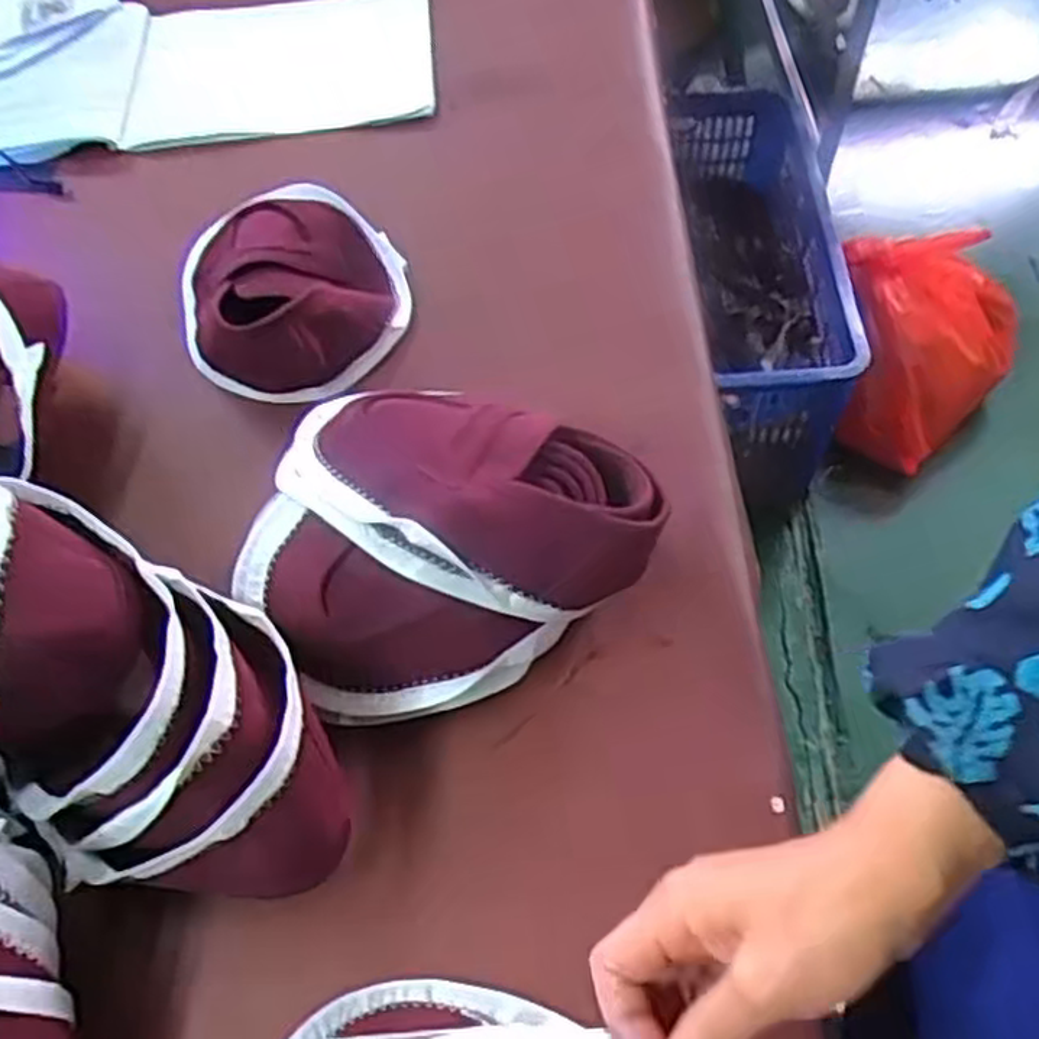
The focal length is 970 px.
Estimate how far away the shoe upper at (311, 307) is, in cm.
77.0
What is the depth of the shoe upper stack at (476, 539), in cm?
60.4
